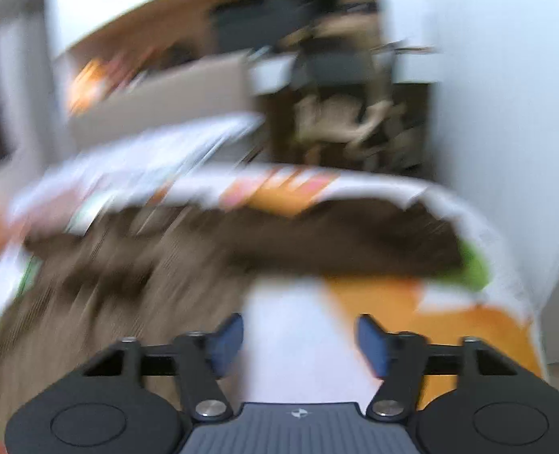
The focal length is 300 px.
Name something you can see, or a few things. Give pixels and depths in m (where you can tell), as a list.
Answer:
- sweater (106,283)
- dark sleeve (336,238): 0.290 m

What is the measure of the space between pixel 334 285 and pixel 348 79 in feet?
4.425

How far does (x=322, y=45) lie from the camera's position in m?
1.109

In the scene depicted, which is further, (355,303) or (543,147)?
(543,147)

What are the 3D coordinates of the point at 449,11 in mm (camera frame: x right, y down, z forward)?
(640, -874, 821)

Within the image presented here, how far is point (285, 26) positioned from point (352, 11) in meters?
0.462

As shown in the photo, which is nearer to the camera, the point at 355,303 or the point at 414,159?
the point at 355,303

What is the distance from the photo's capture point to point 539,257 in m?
0.493

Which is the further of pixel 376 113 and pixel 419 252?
pixel 376 113

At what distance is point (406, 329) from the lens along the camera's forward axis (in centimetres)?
21.3

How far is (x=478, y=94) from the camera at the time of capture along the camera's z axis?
774mm

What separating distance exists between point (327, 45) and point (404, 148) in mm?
554

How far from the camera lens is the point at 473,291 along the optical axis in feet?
0.791

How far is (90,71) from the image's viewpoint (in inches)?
69.17

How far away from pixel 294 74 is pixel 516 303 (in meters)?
1.393

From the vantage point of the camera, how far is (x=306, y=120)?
1.379 metres

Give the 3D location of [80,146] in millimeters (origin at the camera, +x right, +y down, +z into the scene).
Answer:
(-1481, -622, 1837)

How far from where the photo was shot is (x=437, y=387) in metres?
0.162
